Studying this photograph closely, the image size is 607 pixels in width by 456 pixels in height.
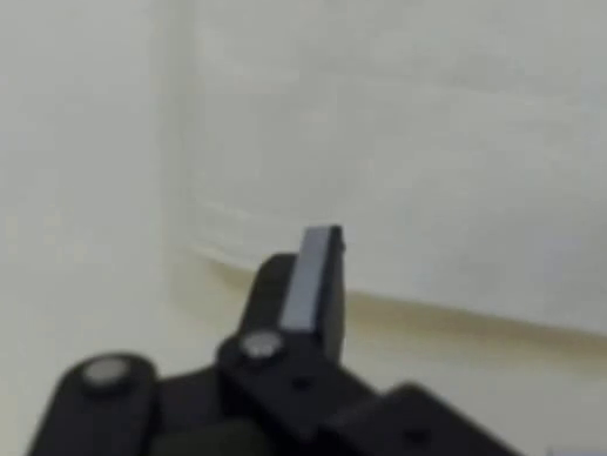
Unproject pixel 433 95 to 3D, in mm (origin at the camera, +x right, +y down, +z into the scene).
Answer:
(37, -37, 240)

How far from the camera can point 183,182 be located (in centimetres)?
27.0

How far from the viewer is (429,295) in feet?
0.864

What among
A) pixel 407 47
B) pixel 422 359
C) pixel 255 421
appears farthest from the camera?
pixel 422 359

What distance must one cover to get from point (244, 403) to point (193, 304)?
17.3 cm

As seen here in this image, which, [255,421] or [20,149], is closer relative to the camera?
[255,421]

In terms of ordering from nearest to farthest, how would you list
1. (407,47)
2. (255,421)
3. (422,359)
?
(255,421)
(407,47)
(422,359)

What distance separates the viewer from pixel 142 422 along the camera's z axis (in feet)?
0.342

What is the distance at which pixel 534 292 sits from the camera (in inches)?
10.08

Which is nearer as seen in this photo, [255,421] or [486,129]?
[255,421]

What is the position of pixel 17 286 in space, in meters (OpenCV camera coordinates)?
(-0.091, 0.018, 0.295)

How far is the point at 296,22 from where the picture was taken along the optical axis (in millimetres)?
241

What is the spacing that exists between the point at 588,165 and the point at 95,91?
147 millimetres

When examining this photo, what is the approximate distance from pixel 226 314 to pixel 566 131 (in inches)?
4.79

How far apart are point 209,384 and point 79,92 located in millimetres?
169

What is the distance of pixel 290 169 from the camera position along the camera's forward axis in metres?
0.257

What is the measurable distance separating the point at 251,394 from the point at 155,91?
0.166m

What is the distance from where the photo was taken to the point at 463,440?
0.305 ft

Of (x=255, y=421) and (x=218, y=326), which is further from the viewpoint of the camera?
(x=218, y=326)

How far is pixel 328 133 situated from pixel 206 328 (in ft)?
0.259

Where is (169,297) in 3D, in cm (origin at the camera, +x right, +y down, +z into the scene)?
(-4.2, 2.2, 28.5)

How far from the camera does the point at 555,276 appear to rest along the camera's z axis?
25.3 centimetres

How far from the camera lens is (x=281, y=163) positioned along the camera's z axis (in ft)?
0.843
